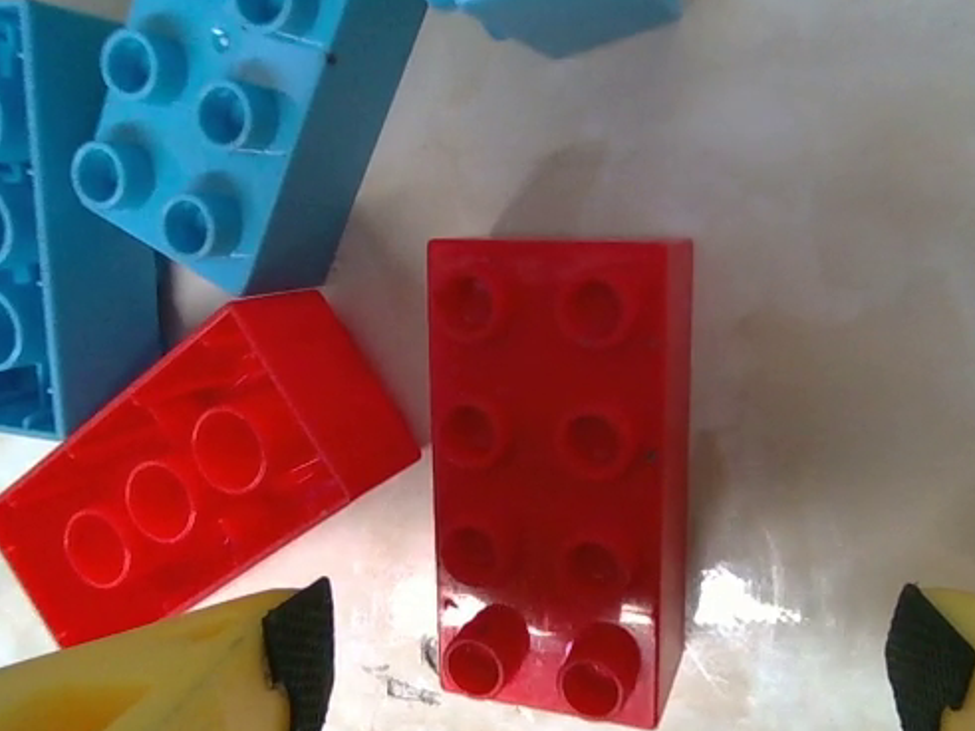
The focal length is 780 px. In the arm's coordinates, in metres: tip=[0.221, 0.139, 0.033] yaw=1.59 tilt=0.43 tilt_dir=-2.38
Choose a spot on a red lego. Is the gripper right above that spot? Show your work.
Red lego: pixel (560, 465)
Where the gripper would land: (622, 605)
Offset right in the image ≈ -0.008 m
Offset up in the image ≈ 0.018 m
Image right, in the arm's axes = (cos(yaw), sin(yaw)) = (cos(1.59), sin(1.59)) = (-0.019, 1.000)
Image up, in the arm's axes = (-sin(yaw), cos(yaw)) = (-1.000, -0.019)
Move = offset right * image right + offset up * image up = -0.008 * (-0.019, 1.000) + 0.018 * (-1.000, -0.019) = (-0.018, -0.008) m
New position = tip + move = (0.221, 0.139) + (-0.018, -0.008) = (0.203, 0.131) m
Length of the move = sqrt((-0.018)^2 + (-0.008)^2) = 0.01970 m
Lined up (within 0.02 m)? 0.01970 < 0.02, so yes
